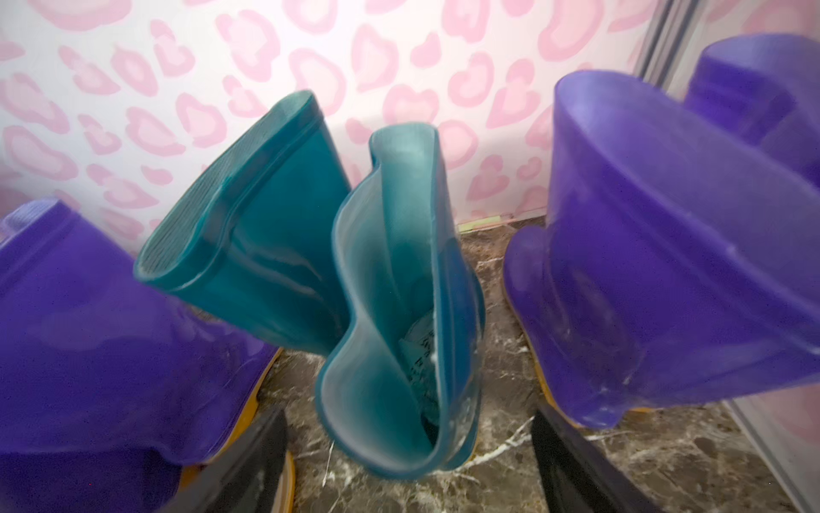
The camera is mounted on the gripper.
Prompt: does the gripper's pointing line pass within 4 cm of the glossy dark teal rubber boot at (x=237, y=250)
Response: No

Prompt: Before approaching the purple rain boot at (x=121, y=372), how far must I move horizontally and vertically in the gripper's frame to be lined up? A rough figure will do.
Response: The sideways and vertical offset from the gripper's axis to the purple rain boot at (x=121, y=372) is 23 cm left and 9 cm down.

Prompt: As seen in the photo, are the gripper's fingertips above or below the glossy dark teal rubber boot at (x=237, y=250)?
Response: The gripper's fingertips appear below the glossy dark teal rubber boot at (x=237, y=250) in the photo.

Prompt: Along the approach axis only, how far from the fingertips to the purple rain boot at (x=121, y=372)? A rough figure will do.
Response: The purple rain boot at (x=121, y=372) is 10 cm ahead.

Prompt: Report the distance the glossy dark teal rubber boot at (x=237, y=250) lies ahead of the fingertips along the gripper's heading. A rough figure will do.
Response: About 9 cm, forward only.

